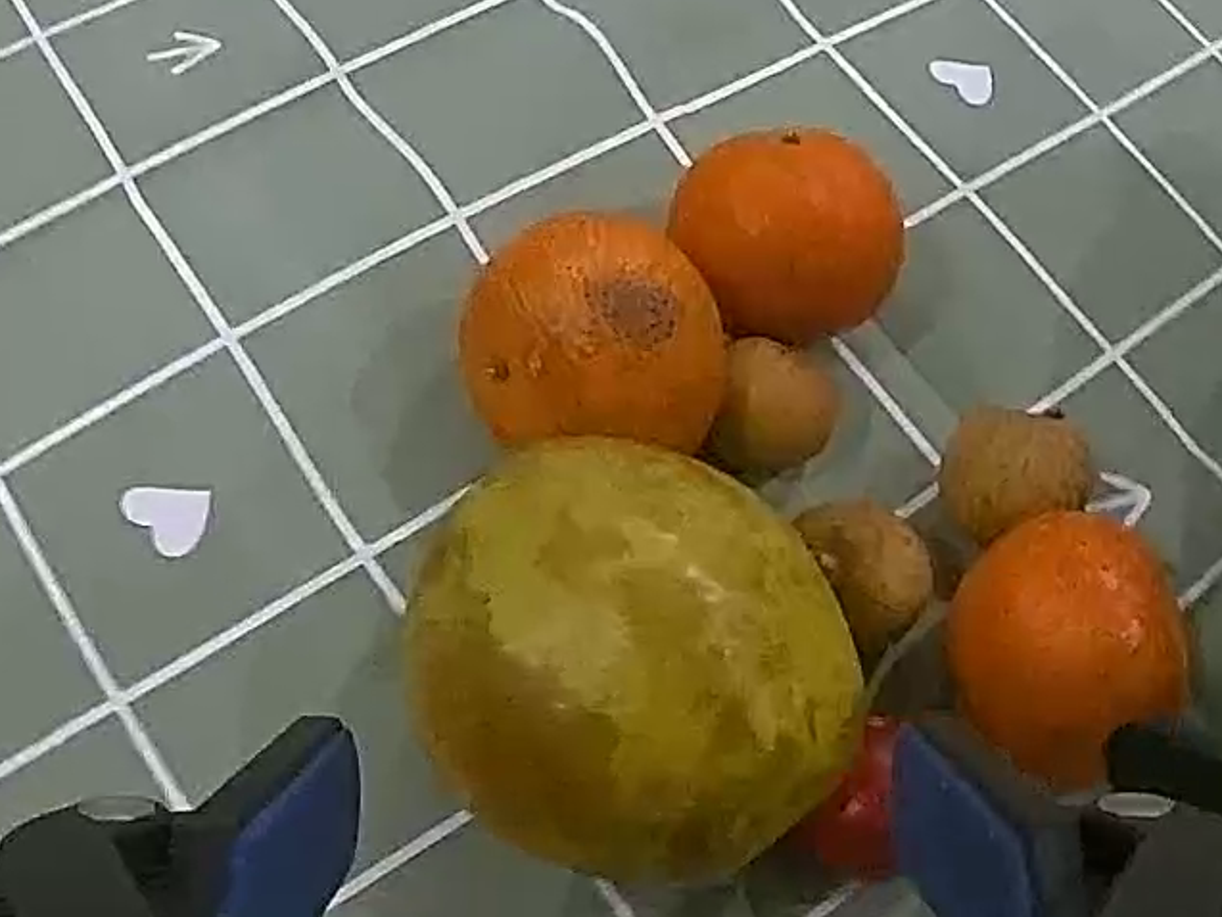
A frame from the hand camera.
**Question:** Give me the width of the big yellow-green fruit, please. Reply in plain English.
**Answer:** It measures about 65 millimetres.

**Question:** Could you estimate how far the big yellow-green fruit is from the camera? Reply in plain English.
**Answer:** Estimated at 183 millimetres.

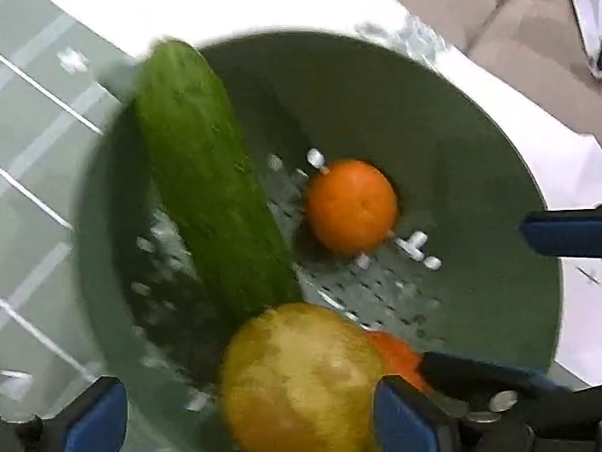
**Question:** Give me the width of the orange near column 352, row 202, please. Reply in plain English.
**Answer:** It measures about 43 millimetres.

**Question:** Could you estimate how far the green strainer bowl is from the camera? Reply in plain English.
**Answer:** Estimated at 299 millimetres.

